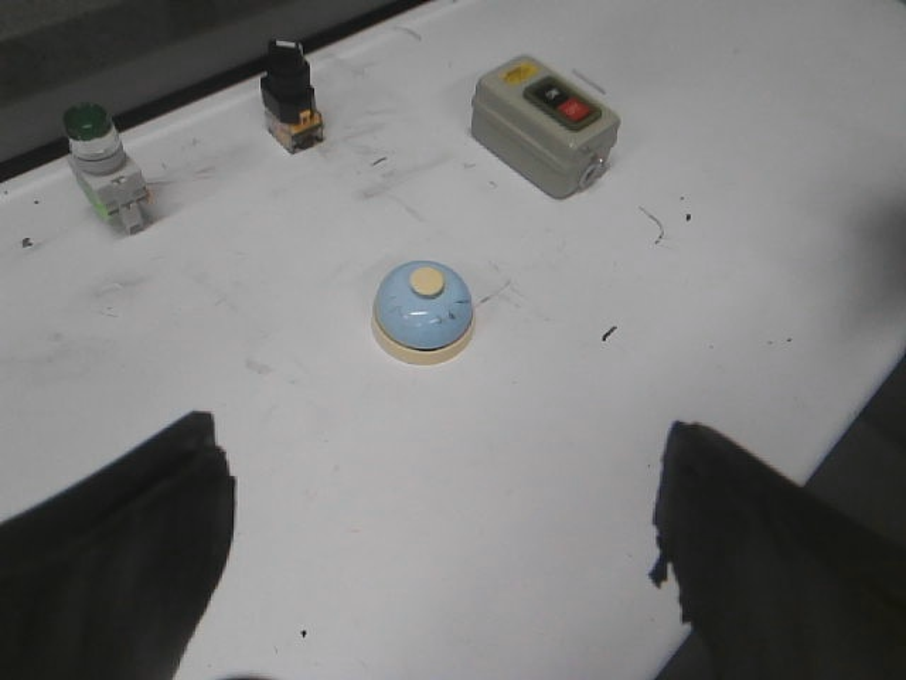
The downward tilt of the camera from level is 56°.
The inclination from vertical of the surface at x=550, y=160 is 0°.
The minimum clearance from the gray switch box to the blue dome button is 12.9 cm.
